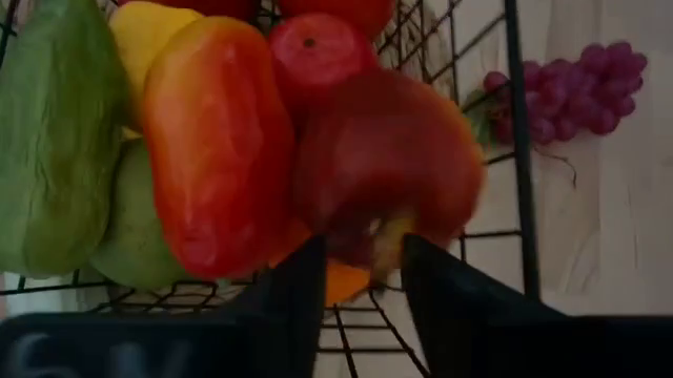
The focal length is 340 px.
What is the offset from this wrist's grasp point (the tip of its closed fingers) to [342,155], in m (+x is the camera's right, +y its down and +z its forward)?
(-0.009, -0.031, 0.002)

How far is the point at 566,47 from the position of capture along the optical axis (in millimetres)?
302

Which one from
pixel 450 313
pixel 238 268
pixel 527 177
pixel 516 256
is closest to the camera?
pixel 450 313

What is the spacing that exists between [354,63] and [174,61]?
8.2 cm

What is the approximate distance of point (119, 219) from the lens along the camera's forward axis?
0.158 metres

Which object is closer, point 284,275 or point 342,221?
point 284,275

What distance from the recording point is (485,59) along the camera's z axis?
0.291m

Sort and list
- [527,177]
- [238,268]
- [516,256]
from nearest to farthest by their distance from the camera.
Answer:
[527,177]
[238,268]
[516,256]

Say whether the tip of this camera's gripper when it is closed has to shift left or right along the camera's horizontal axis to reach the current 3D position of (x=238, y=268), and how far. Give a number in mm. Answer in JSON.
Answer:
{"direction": "left", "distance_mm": 53}

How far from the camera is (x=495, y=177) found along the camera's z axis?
0.270 m

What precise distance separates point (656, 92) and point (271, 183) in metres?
0.360

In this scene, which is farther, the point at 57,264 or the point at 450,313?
the point at 57,264

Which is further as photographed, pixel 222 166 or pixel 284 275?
pixel 222 166

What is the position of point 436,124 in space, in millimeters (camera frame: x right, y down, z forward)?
(33, -23, 116)

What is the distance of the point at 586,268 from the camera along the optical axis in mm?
262

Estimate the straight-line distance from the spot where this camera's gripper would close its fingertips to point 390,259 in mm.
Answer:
22

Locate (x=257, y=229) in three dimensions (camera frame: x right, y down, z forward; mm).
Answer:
(-34, 15, 142)

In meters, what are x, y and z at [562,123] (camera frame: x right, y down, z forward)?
(0.164, -0.051, 0.248)

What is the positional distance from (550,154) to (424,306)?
0.830ft

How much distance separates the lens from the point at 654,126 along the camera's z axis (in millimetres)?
293

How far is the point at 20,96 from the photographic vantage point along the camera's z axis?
0.130 meters

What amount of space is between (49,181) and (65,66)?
47mm

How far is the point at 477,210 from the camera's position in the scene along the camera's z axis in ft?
0.860

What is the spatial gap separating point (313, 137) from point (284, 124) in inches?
1.11

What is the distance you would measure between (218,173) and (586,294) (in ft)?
0.924

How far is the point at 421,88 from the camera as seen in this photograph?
0.411 feet

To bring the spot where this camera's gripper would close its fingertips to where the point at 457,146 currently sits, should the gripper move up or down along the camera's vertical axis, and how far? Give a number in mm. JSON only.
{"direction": "up", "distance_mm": 35}
